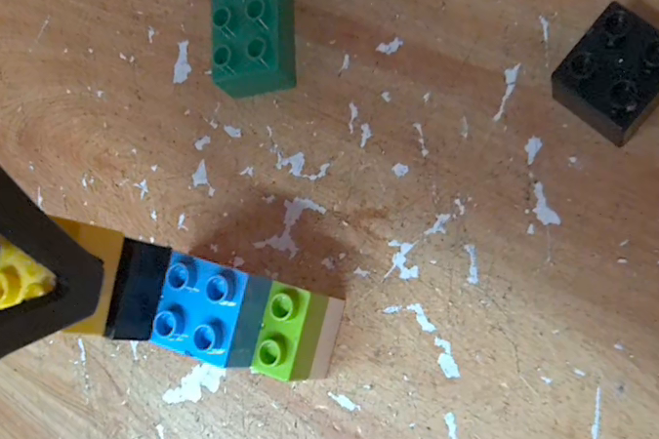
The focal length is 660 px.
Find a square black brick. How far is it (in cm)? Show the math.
Pixel: (627, 59)
Endpoints: (578, 41), (656, 100)
Size in the image = √((656 − 578)² + (100 − 41)²) = 98 px
Actual size ≈ 3.2 cm
Distance from the camera = focal length × actual size / size in the image = 660 × 3.2 / 98 = 21.6 cm
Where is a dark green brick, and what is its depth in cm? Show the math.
Pixel: (256, 54)
Endpoints: (211, 9), (292, 7)
Size in the image = √((292 − 211)² + (9 − 7)²) = 81 px
Actual size ≈ 3.5 cm
Distance from the camera = focal length × actual size / size in the image = 660 × 3.5 / 81 = 28.5 cm
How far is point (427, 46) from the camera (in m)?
0.270
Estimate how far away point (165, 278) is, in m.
0.227
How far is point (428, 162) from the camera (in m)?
0.264
